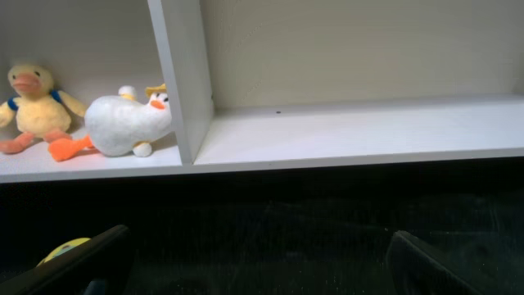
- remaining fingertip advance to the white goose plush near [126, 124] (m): 0.218
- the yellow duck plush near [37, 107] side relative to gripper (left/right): left
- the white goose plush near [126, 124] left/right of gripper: left
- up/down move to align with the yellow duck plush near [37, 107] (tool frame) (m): down by 0.057
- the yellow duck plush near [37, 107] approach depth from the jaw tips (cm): 29.4
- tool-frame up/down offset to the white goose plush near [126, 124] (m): down by 0.049
